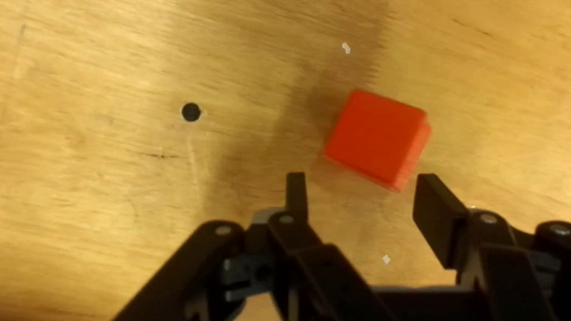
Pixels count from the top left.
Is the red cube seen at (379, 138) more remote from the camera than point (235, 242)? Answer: Yep
